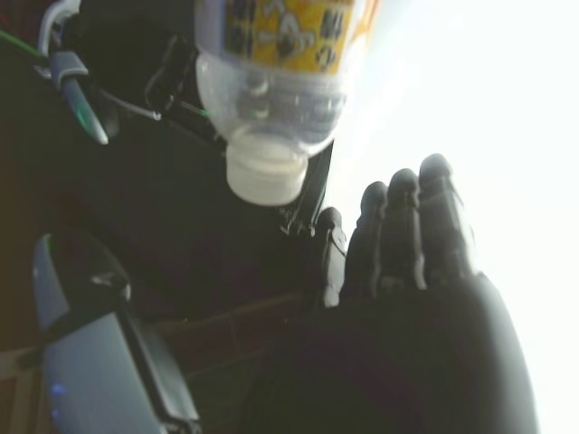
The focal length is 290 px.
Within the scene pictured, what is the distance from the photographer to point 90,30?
0.650ft

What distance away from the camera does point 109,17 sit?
198 mm

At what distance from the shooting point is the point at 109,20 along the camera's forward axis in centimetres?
19.8

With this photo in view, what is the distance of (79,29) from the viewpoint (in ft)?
0.65

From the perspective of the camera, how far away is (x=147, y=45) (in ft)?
0.66

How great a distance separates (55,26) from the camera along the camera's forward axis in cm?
19.5

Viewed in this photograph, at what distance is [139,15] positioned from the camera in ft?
0.66
